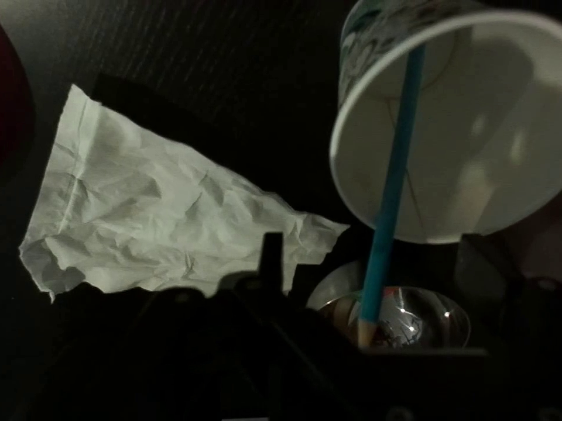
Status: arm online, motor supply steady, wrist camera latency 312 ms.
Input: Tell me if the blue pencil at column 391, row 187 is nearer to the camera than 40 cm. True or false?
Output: True
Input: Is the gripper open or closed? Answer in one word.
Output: Open
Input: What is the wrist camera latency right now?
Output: The wrist camera latency is 312 ms.
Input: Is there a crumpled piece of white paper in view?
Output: Yes, there is.
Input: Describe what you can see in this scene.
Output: A crumpled piece of white paper lies on a dark surface next to a pale cup with a pattern on its outside. A blue pencil-like stick crosses the cup's opening and reaches a shiny metal bowl. The scene is dimly lit, and dark gripper parts show along the bottom.
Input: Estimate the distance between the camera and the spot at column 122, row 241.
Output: 32.4 cm
